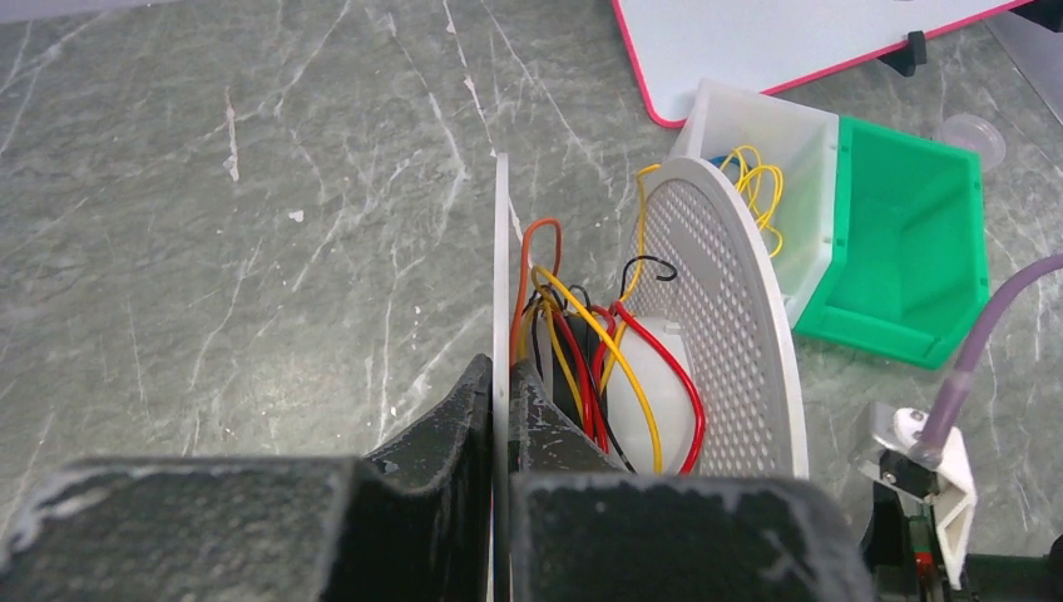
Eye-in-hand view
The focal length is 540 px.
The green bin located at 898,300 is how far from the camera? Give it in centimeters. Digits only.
47.8
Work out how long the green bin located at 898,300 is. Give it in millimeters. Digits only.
184
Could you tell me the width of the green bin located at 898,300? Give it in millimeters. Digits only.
121
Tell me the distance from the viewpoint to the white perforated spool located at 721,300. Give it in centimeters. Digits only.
15.4
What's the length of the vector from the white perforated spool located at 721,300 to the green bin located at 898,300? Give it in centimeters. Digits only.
42.4
